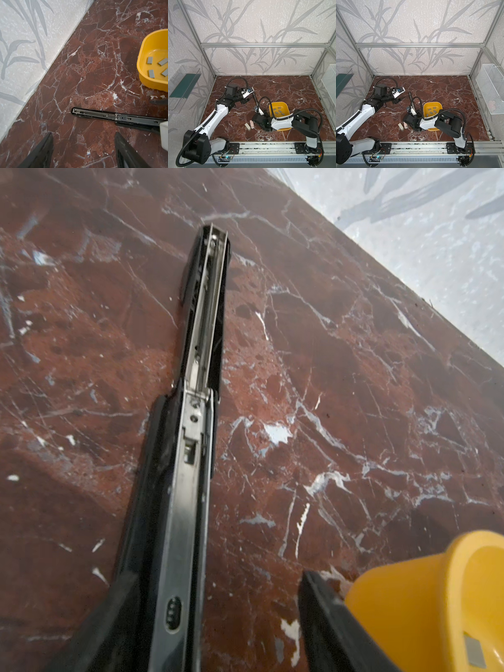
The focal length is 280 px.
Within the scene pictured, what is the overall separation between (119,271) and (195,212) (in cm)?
12.2

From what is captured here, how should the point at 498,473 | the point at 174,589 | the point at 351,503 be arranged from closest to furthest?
the point at 174,589, the point at 351,503, the point at 498,473

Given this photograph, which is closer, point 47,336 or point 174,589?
point 174,589

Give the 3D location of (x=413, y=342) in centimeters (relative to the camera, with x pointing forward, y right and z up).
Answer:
(37.2, 19.2, 8.7)

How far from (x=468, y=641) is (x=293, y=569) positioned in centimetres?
12.2

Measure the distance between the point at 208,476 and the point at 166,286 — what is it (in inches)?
5.55

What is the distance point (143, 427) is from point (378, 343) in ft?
0.90

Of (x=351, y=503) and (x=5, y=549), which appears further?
(x=351, y=503)

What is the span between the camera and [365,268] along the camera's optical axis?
1.335 ft

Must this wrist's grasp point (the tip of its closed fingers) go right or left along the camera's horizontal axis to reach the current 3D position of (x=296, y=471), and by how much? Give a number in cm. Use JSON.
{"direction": "right", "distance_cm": 4.0}

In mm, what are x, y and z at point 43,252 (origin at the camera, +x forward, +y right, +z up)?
(155, -124, 93)

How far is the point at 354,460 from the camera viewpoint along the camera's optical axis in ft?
0.71

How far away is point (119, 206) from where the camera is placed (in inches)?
8.19

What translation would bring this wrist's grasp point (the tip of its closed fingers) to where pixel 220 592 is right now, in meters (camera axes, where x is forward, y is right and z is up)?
(0.032, -0.001, -0.021)

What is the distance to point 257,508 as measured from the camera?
15.6cm

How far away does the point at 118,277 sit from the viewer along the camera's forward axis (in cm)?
17.6

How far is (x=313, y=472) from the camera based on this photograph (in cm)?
19.0

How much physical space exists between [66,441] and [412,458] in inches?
10.15

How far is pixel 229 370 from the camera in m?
0.19

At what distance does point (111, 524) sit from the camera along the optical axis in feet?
0.38

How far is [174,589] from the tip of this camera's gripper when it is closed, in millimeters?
14

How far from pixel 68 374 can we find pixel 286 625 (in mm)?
155

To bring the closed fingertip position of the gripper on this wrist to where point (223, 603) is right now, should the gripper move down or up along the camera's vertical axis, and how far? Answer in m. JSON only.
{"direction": "down", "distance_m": 0.025}

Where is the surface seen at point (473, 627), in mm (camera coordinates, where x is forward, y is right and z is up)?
(193, 134, -120)

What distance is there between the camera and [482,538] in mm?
132

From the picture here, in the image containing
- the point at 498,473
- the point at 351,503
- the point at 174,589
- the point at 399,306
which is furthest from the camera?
the point at 399,306

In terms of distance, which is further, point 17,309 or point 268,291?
point 268,291
